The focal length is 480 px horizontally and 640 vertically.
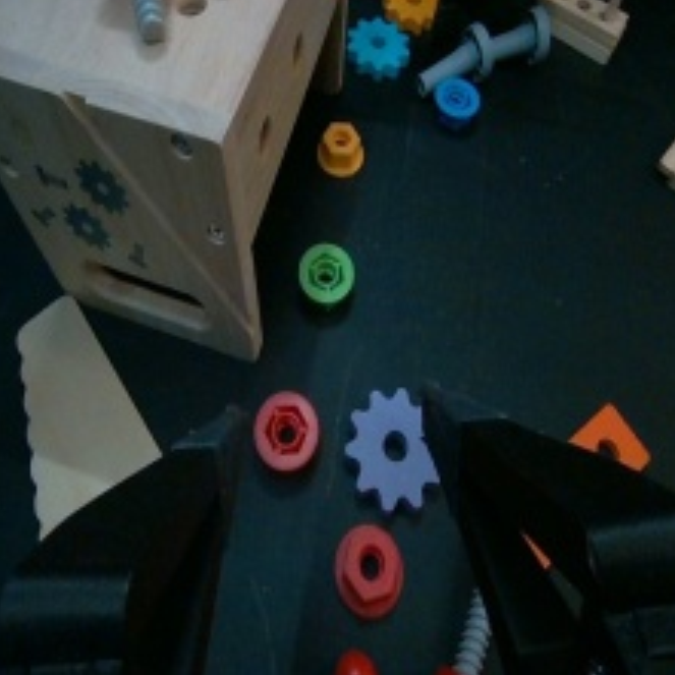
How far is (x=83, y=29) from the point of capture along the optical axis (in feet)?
0.590

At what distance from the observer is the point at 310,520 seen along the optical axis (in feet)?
0.763

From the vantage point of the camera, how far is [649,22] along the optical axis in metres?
0.399

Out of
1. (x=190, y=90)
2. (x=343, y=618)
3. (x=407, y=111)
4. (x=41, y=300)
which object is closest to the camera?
(x=190, y=90)

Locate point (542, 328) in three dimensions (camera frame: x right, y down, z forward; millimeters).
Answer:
(119, -4, 281)

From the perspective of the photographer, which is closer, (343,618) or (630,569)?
(630,569)

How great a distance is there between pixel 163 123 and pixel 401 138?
207 millimetres

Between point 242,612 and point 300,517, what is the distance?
0.136ft

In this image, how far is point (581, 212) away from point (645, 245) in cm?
4.2

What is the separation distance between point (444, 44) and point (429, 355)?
0.691 ft

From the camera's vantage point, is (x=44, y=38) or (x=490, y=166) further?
(x=490, y=166)

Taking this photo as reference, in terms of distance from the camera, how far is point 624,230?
31.2cm

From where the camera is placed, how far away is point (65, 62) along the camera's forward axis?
0.173 meters

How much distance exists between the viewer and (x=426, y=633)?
0.708ft

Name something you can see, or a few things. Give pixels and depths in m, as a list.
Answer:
- wooden box [148,102]: 0.167 m
- green nut [325,270]: 0.280 m
- red nut [371,572]: 0.224 m
- purple-blue gear [395,450]: 0.247 m

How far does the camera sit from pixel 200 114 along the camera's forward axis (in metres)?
0.166

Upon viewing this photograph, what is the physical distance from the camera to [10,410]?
0.805ft

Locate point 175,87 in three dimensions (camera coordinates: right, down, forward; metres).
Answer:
(-0.058, -0.067, 0.170)
